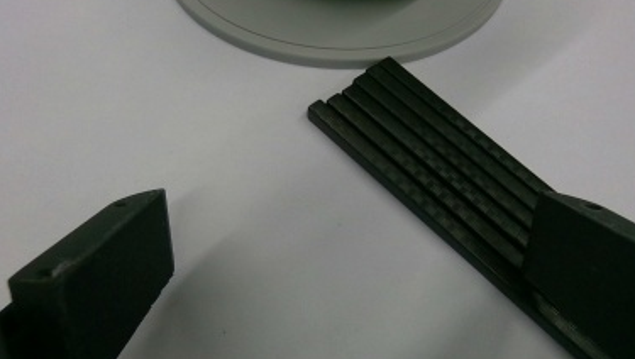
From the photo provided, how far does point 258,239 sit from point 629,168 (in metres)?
0.122

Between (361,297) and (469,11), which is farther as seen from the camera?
(469,11)

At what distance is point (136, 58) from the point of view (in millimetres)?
138

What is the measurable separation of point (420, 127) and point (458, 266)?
4.5cm

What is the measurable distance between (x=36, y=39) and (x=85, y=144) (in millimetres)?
59

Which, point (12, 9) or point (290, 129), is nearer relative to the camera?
point (290, 129)

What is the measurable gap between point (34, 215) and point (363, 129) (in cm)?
10.4

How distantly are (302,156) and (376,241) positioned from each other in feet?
0.118

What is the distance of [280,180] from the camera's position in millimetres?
115

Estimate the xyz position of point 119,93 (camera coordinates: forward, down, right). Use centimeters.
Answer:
(13.0, -3.1, -7.1)

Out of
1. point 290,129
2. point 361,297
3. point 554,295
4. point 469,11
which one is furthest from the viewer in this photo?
point 469,11

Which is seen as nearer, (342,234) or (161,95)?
(342,234)

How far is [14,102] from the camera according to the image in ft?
0.419

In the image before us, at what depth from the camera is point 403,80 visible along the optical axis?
129mm

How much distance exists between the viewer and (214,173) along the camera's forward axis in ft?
0.381

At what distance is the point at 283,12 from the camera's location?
144mm

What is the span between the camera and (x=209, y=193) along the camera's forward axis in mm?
113

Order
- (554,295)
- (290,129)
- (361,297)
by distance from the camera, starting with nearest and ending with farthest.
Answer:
(554,295) → (361,297) → (290,129)

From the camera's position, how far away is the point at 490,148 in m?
0.118

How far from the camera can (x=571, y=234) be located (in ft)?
0.243

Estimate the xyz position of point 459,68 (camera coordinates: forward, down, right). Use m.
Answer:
(0.139, -0.042, 0.054)

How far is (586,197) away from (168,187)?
13.1 centimetres

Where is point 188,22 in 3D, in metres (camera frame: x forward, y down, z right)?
(0.147, -0.063, -0.052)
